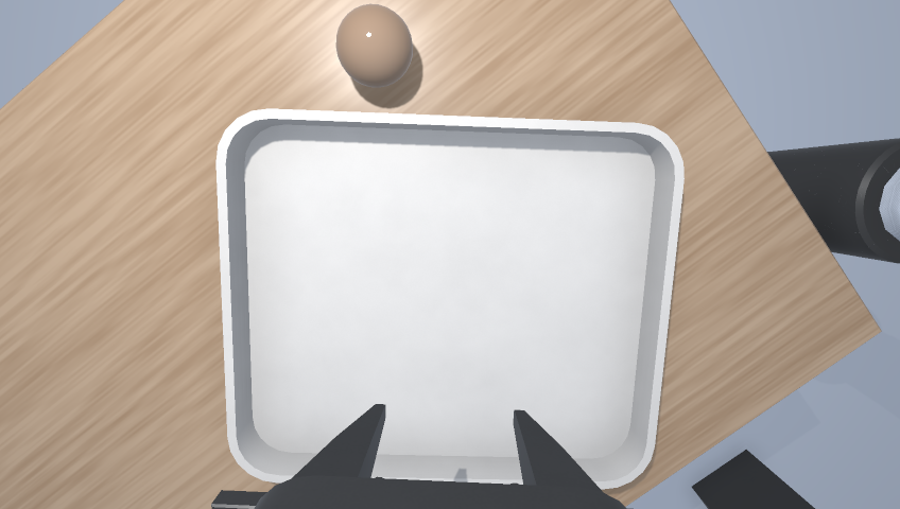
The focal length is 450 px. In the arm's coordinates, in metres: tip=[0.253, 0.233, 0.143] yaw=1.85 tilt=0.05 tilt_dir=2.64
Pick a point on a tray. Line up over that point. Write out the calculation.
Tray: at (445, 288)
Where the gripper would land: (445, 305)
Gap right in the image: about -0.001 m
Gap up in the image: about 0.013 m
Image right, in the arm's axes = (cos(yaw), sin(yaw)) = (cos(1.85), sin(1.85)) = (-0.276, 0.961)
Image up, in the arm's axes = (-sin(yaw), cos(yaw)) = (-0.961, -0.276)
Move = gap right * image right + gap up * image up = -0.001 * (-0.276, 0.961) + 0.013 * (-0.961, -0.276) = (-0.012, -0.005) m
Goal = tip + move = (0.253, 0.233) + (-0.012, -0.005) = (0.241, 0.228) m
Length of the move = sqrt((-0.012)^2 + (-0.005)^2) = 0.013 m
Already lined up (within 0.02 m)? 0.013 < 0.02, so yes
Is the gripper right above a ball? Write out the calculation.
Ball: at (374, 46)
Where the gripper would land: (445, 305)
Gap right in the image: about -0.048 m
Gap up in the image: about 0.168 m
Image right, in the arm's axes = (cos(yaw), sin(yaw)) = (cos(1.85), sin(1.85)) = (-0.276, 0.961)
Image up, in the arm's axes = (-sin(yaw), cos(yaw)) = (-0.961, -0.276)
Move = gap right * image right + gap up * image up = -0.048 * (-0.276, 0.961) + 0.168 * (-0.961, -0.276) = (-0.148, -0.092) m
Goal = tip + move = (0.253, 0.233) + (-0.148, -0.092) = (0.105, 0.141) m
Length of the move = sqrt((-0.148)^2 + (-0.092)^2) = 0.174 m
Lined up (within 0.02 m)? 0.174 >= 0.02, so no
